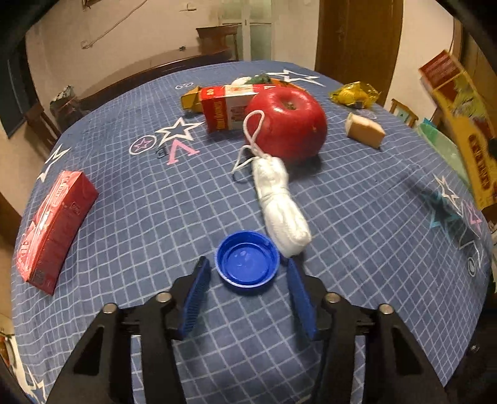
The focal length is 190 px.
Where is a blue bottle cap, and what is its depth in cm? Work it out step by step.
Pixel: (248, 263)
Edges: (214, 260), (280, 260)
Apparent size = 280 − 214 = 66 px
True size ≈ 4.1 cm
Depth = focal length × true size ÷ apparent size = 190 × 4.1 ÷ 66 = 11.8 cm
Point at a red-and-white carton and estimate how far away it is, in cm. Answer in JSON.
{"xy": [227, 107], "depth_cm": 18.7}
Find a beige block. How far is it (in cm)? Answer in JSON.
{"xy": [365, 130], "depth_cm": 20.8}
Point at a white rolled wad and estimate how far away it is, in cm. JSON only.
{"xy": [280, 205], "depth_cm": 13.1}
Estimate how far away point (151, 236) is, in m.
0.139
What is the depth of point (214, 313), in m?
0.107
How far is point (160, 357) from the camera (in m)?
0.046
